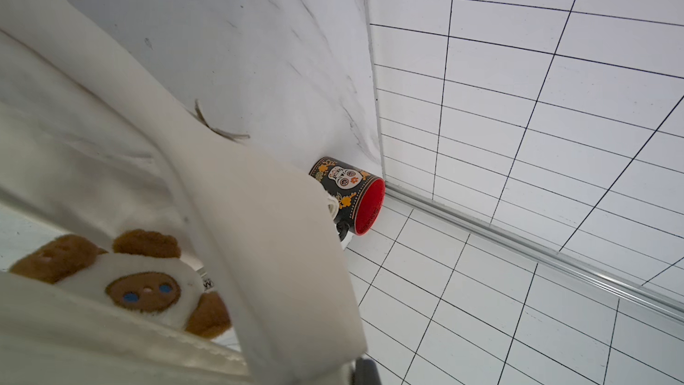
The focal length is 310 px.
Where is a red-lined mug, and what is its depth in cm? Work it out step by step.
Location: (356, 188)
Edge pixels: (338, 160), (370, 228)
Apparent size = sqrt((370 - 338)^2 + (228 - 160)^2) = 75 px
Actual size: about 12.7 cm
Distance = focal length * actual size / apparent size = 310 * 12.7 / 75 = 52.5 cm
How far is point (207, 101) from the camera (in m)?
0.345
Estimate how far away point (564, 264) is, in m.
0.707
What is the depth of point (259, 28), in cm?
36.5
